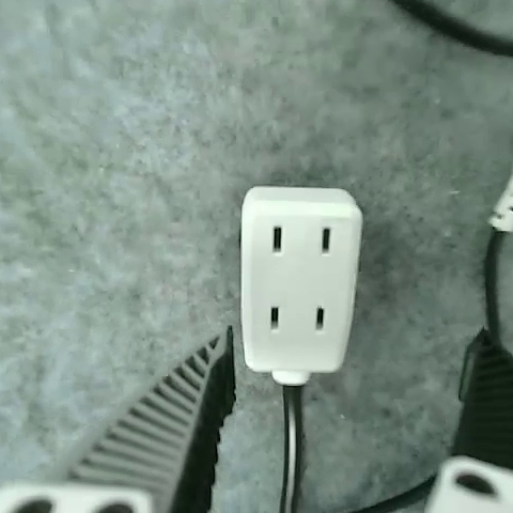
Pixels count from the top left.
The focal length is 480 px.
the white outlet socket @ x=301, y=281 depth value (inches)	4.3
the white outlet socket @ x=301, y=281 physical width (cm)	2.6
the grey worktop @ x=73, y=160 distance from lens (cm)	12.4
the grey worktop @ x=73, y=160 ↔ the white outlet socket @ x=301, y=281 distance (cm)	6.7
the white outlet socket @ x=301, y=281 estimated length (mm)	48
